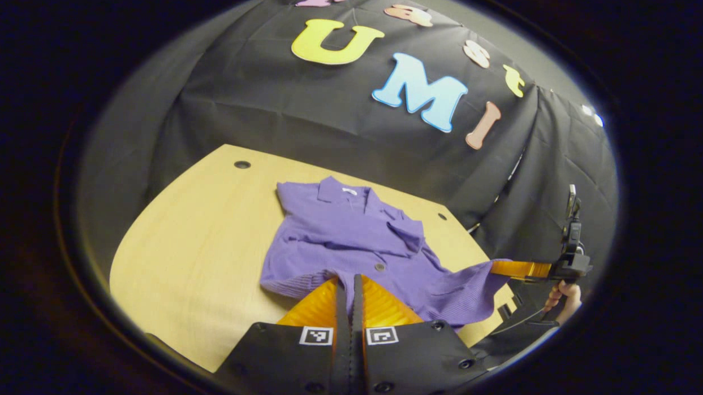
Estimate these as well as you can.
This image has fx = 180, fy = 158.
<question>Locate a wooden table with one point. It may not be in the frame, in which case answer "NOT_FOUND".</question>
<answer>column 202, row 231</answer>
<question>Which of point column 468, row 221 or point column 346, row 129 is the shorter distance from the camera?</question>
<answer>point column 346, row 129</answer>
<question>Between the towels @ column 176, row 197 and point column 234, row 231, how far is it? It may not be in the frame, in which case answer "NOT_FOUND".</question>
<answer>NOT_FOUND</answer>
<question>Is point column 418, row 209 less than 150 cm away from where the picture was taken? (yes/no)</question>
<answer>yes</answer>
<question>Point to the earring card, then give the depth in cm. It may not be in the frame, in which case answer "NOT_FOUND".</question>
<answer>NOT_FOUND</answer>
